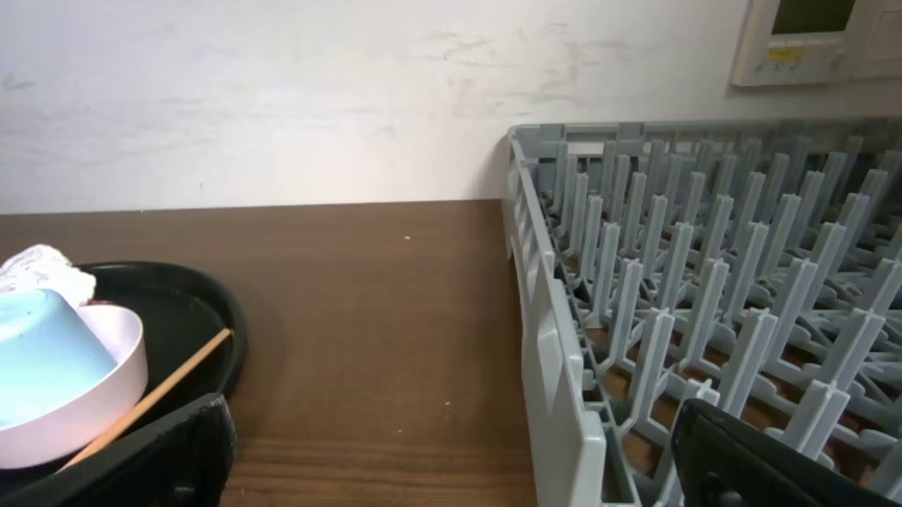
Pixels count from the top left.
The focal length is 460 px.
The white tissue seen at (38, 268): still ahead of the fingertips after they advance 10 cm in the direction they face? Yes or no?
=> Yes.
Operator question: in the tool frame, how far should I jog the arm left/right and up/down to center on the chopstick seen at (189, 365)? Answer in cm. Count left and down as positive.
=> [19.6, 15.0]
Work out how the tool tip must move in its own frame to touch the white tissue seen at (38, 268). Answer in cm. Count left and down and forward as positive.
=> [28.6, 7.0, 20.9]
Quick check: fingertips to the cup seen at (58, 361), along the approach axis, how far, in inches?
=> 6.6
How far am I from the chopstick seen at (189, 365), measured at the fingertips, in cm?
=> 32.0
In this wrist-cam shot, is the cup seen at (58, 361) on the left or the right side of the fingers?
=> left
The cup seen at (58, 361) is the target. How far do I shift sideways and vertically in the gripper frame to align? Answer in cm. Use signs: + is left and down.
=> [25.8, 11.9]
